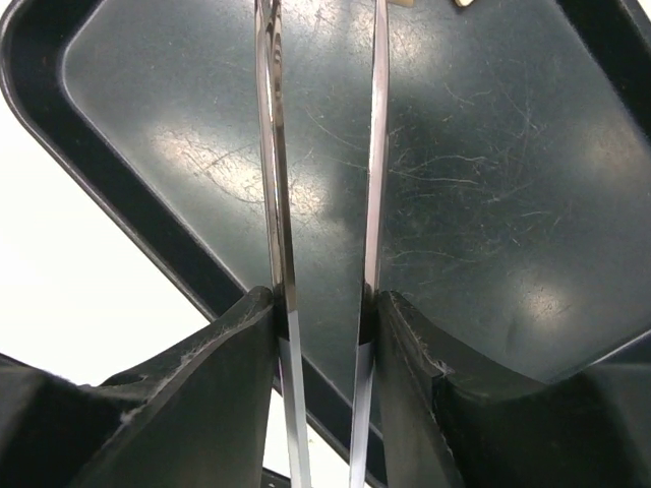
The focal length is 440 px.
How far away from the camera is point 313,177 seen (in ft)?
0.764

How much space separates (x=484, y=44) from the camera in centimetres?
20.2

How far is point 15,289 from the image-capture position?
11.06 inches

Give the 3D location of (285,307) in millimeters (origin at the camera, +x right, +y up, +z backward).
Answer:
(-12, -19, -130)

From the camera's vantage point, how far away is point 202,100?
227 millimetres

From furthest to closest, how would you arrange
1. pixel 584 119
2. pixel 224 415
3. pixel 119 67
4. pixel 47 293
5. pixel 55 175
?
pixel 47 293
pixel 55 175
pixel 119 67
pixel 584 119
pixel 224 415

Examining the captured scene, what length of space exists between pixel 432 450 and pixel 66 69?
0.837 ft

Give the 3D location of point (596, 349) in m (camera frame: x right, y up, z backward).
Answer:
(0.152, -0.059, -0.243)

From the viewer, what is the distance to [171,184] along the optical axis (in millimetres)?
244

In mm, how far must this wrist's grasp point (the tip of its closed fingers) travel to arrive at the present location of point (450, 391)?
89

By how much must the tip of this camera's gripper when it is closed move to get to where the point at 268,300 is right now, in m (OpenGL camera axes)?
(-0.016, 0.002, 0.021)

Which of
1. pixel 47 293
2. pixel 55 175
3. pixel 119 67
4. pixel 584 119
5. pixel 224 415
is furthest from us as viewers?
pixel 47 293

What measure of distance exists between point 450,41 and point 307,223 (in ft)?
0.374

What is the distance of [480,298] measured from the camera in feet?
0.797

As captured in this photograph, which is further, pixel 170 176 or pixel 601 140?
pixel 170 176

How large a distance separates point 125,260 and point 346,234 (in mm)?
133

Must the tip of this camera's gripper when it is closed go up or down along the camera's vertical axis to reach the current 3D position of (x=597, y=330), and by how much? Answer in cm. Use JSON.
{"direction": "down", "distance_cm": 3.0}

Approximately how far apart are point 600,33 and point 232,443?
8.43 inches

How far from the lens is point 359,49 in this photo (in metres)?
0.210

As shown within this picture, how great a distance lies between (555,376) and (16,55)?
1.087 ft

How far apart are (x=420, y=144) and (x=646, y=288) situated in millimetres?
143

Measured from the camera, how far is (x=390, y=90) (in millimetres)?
213

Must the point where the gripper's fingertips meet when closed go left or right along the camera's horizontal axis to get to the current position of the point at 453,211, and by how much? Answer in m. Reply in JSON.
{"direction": "right", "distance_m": 0.067}

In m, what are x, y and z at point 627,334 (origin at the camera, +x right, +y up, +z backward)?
(0.167, -0.050, -0.238)

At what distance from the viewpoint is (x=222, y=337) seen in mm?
96

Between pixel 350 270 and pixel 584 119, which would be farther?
pixel 350 270

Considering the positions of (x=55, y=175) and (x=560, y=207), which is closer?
(x=560, y=207)
